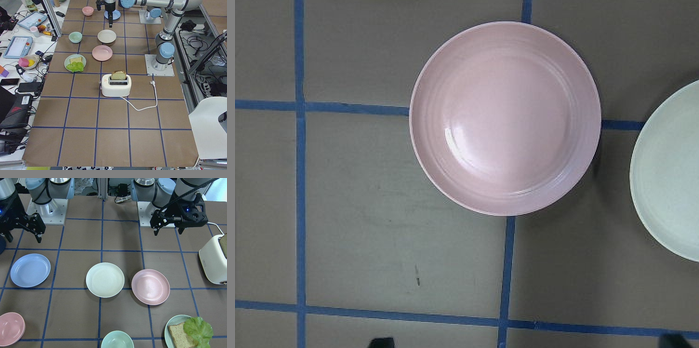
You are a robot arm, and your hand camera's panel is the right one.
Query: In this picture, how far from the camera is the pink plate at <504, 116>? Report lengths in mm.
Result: Approximately 477 mm.
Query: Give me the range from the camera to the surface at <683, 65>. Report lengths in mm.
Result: Estimated at 454 mm.
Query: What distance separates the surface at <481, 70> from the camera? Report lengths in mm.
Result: I'd estimate 471 mm.
